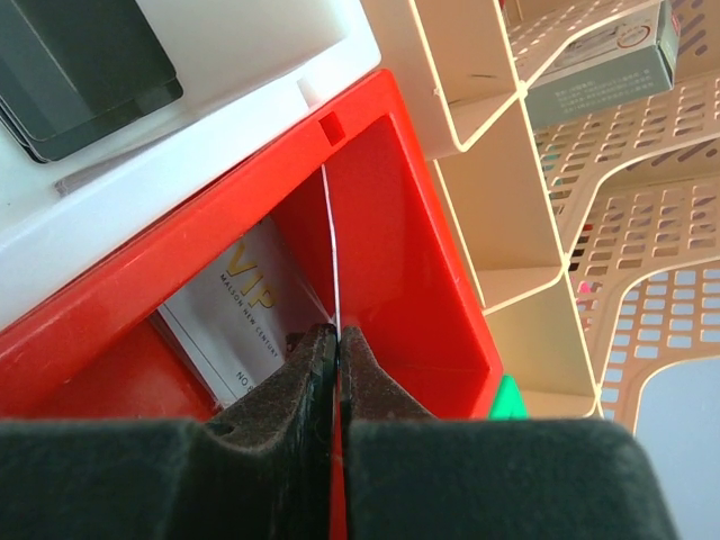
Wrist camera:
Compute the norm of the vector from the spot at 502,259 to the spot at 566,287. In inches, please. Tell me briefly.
Taking depth into account, the spot at 502,259 and the spot at 566,287 are 1.2 inches apart.
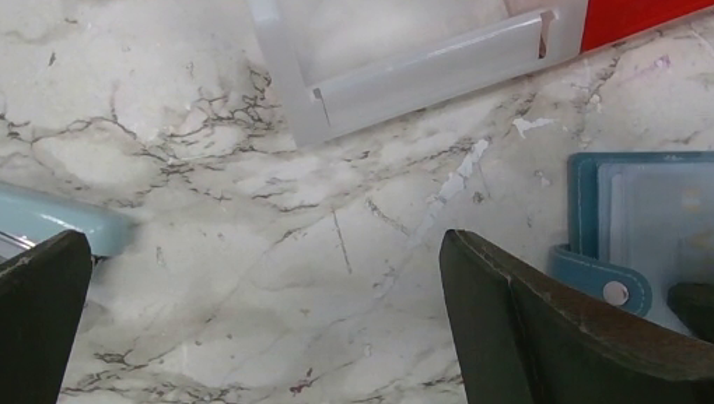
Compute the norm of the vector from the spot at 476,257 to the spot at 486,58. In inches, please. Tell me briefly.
Taking depth into account, the spot at 476,257 and the spot at 486,58 are 5.3 inches apart.
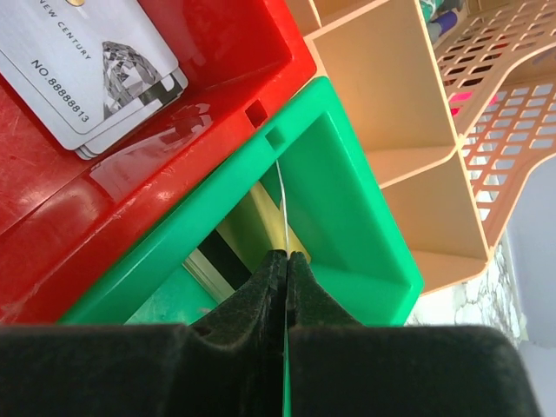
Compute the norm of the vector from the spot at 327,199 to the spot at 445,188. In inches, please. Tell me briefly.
Taking depth into account, the spot at 327,199 and the spot at 445,188 are 2.9 inches apart.
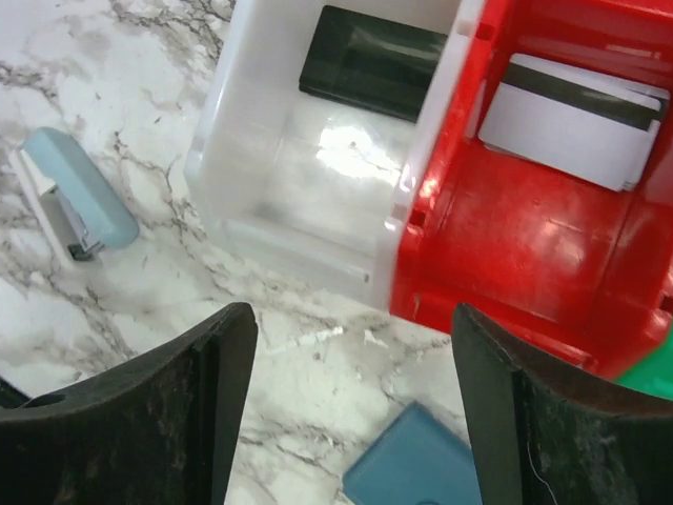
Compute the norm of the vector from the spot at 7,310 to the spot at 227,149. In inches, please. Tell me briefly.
Taking depth into account, the spot at 7,310 and the spot at 227,149 are 10.2 inches apart.
